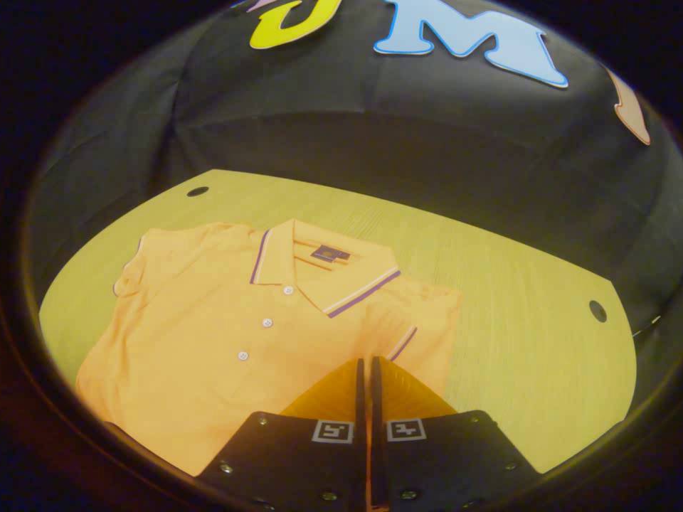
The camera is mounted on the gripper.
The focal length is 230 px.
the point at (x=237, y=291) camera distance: 21 centimetres.
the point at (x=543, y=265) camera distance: 27 centimetres.
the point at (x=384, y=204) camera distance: 39 centimetres.
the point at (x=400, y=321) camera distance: 20 centimetres.
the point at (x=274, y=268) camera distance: 23 centimetres.
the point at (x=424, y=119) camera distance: 30 centimetres.
